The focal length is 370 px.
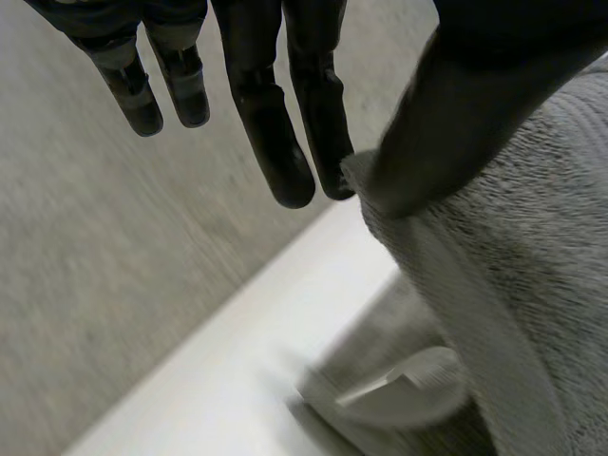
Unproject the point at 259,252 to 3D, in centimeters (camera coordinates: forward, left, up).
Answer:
(63.7, 7.7, -3.6)

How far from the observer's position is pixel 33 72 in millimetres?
506

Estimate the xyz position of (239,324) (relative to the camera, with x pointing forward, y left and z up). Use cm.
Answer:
(48.1, 8.4, -12.0)

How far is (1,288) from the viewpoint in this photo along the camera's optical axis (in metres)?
0.479

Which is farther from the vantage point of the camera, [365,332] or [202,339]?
[202,339]

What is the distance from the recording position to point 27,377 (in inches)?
19.15

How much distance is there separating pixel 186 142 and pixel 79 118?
15.0 cm

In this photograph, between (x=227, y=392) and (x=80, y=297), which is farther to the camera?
(x=80, y=297)

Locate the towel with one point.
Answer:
(512,285)

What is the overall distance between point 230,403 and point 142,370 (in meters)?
0.285

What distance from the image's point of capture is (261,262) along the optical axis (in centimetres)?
63.7

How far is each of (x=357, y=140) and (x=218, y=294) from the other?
1.305ft

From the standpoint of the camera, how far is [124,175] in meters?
0.550

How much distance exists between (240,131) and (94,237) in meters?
0.280

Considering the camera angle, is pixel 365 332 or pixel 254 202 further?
pixel 254 202

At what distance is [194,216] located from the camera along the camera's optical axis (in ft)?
1.941

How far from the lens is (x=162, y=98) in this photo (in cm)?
57.8

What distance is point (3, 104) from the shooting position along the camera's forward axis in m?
0.489
